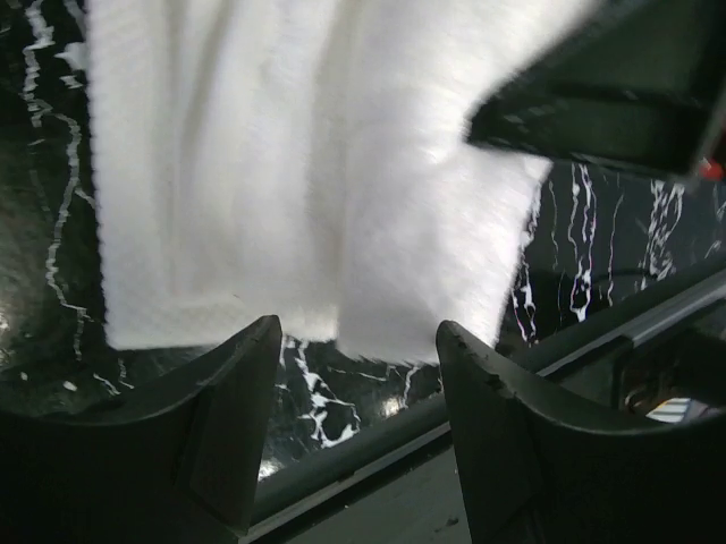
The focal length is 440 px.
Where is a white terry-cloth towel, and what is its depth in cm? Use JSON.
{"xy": [286, 169], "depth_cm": 19.1}
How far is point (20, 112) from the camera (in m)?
0.145
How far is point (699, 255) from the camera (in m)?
0.419
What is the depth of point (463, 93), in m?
0.157
